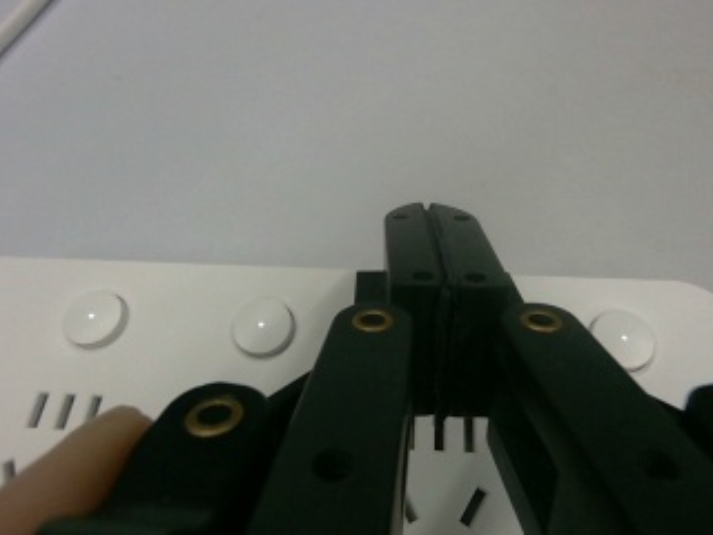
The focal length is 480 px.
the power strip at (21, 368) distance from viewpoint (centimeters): 14.4
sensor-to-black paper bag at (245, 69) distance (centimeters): black paper bag not found
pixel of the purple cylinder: no purple cylinder in this image
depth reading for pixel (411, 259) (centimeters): 9.4
